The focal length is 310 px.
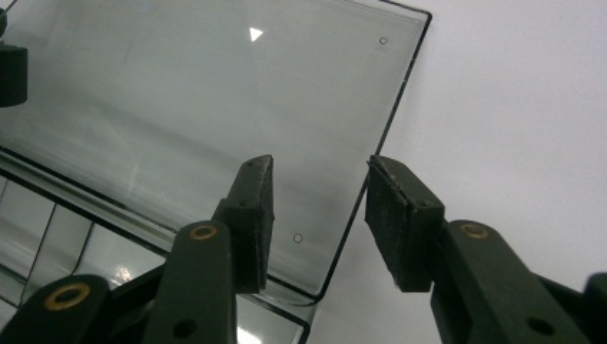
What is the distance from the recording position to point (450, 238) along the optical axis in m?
0.069

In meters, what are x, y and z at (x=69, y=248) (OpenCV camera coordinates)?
(-0.122, 0.040, 0.161)

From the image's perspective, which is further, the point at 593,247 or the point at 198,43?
the point at 198,43

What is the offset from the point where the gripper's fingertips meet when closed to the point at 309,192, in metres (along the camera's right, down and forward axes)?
(-0.006, 0.003, 0.030)

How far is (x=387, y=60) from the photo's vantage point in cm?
13.8

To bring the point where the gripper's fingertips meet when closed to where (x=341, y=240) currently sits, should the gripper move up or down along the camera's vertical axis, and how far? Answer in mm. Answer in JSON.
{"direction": "down", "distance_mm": 24}

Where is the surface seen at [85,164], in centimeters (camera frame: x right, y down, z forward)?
(-11.6, -0.4, 16.4)

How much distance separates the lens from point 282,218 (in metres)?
0.144

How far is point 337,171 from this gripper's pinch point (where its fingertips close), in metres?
0.029

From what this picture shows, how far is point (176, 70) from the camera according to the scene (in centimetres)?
15.7

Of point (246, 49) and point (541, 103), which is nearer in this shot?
point (541, 103)

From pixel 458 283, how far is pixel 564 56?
12.0 cm

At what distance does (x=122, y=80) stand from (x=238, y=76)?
2.53 inches

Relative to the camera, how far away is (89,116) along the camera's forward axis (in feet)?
0.541

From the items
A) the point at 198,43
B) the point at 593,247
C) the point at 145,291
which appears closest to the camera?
the point at 145,291

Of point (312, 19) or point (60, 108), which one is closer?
point (312, 19)

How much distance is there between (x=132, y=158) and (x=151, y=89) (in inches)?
1.44

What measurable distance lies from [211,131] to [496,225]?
0.133 meters

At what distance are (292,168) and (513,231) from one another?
0.315 feet

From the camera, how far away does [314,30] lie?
0.145m

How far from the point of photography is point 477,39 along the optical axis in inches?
5.19

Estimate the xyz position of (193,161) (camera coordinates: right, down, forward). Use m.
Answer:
(-0.053, -0.005, 0.153)

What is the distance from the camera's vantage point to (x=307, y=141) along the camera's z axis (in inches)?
5.63

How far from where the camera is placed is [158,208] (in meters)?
0.154

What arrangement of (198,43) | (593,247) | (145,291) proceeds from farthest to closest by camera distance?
(198,43) → (593,247) → (145,291)

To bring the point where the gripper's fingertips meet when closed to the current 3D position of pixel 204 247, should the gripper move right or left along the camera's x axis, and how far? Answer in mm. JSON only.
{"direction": "left", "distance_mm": 29}

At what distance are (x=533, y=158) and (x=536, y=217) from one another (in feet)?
0.078
